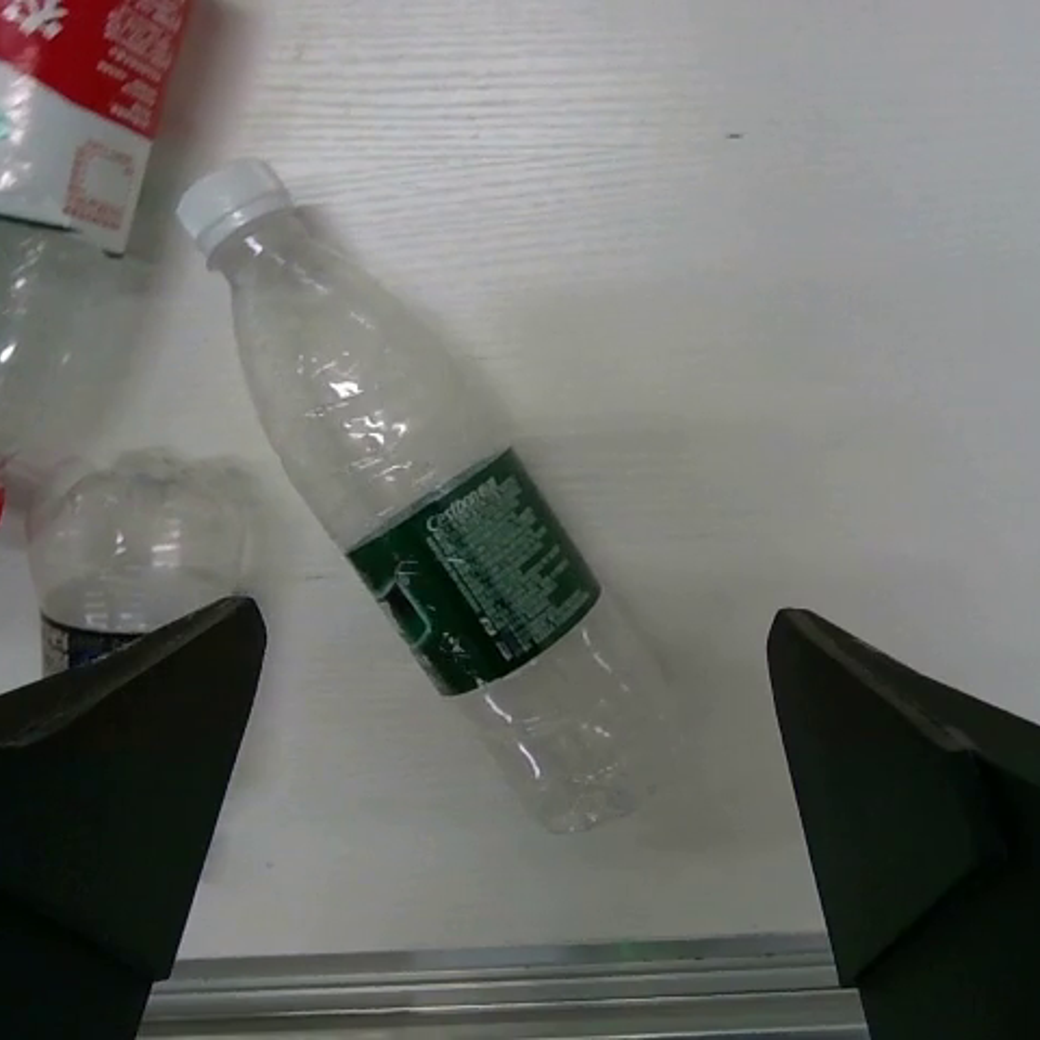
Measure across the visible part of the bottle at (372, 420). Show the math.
Real span: about 26.0 cm
Opposite edges: (207, 179), (636, 805)
Span in pixels = sqrt((636 - 207)^2 + (805 - 179)^2) = 759 px
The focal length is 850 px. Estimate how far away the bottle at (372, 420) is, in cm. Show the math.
Depth = focal length * real span / span in pixels = 850 * 26.0 / 759 = 29.1 cm
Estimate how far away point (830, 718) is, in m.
0.117
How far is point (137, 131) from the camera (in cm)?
24.9
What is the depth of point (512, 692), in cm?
26.5
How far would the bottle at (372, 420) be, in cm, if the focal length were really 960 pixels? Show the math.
Depth = focal length * real span / span in pixels = 960 * 26.0 / 759 = 32.9 cm
